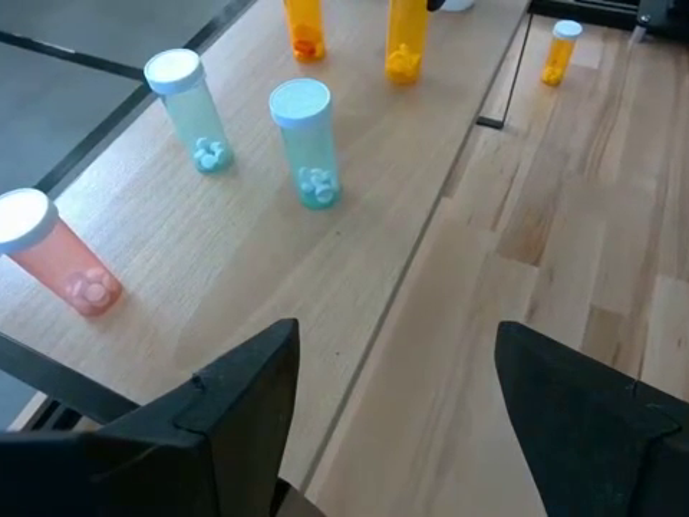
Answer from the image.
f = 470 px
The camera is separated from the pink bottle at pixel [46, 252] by 18.0 centimetres.
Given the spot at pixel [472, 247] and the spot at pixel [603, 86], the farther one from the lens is the spot at pixel [603, 86].
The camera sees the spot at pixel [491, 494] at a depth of 29.2 centimetres.
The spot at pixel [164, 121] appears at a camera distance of 29.3 centimetres.
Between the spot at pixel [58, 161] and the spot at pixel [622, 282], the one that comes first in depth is the spot at pixel [622, 282].
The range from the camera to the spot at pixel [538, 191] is 42.2 centimetres.
